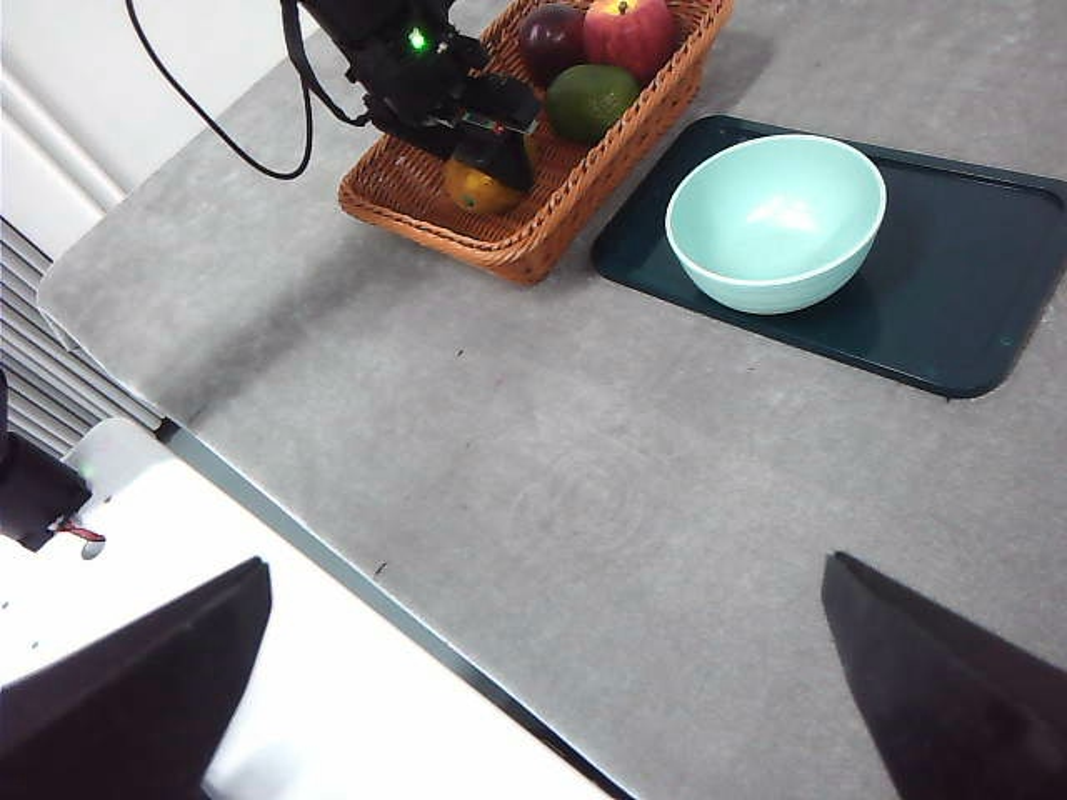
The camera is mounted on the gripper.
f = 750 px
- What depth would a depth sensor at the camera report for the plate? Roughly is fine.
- ~43 cm
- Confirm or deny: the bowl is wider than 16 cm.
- no
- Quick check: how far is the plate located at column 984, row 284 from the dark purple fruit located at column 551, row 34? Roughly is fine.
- ~37 cm
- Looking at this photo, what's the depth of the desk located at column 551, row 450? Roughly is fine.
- ~46 cm
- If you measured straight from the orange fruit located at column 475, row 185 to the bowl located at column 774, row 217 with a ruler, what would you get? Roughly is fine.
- ~21 cm
